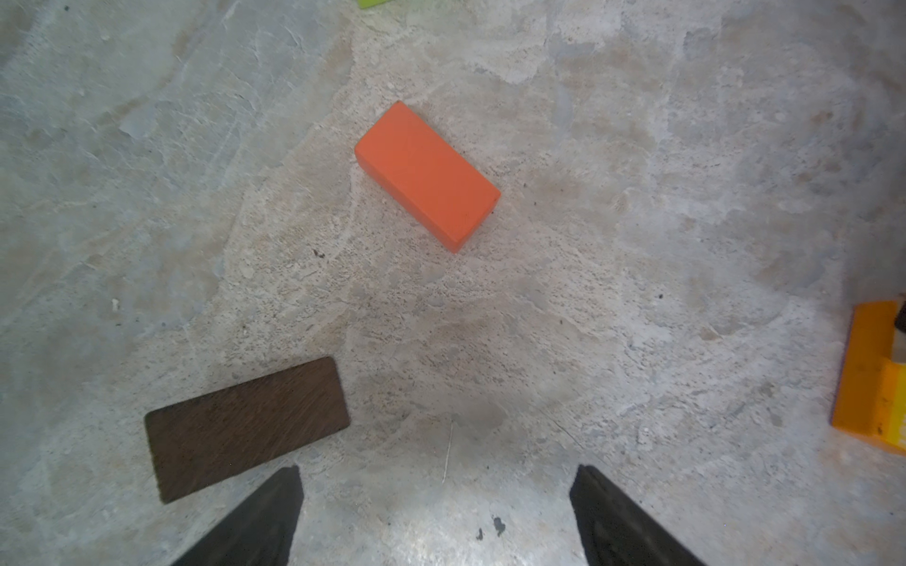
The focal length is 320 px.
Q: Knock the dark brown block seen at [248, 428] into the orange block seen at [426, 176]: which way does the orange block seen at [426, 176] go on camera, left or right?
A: right
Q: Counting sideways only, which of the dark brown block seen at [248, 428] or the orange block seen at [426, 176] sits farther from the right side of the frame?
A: the dark brown block
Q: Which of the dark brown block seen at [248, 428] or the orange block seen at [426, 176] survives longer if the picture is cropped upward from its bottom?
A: the orange block
